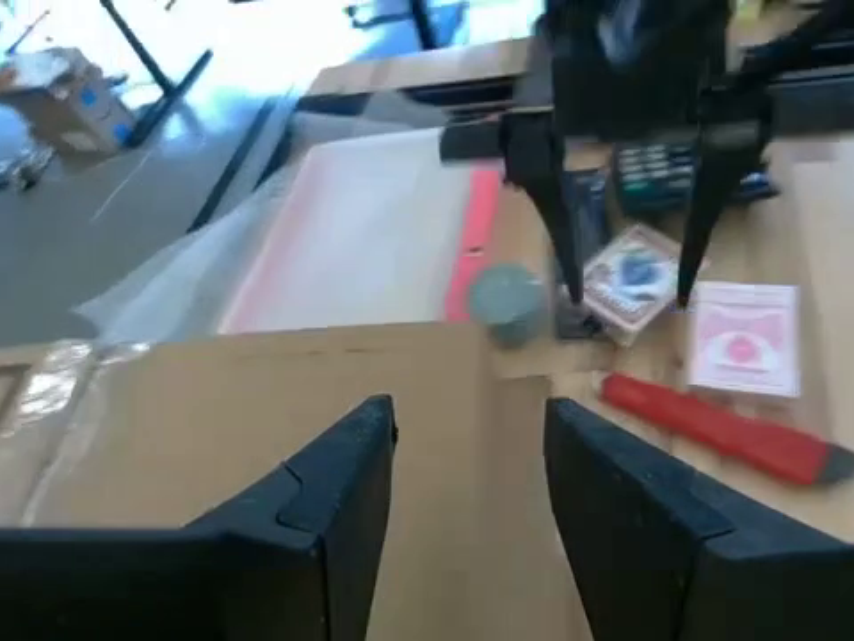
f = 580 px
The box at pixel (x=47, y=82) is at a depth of two hundred thirty-four centimetres.
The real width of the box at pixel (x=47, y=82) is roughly sixty-two centimetres.
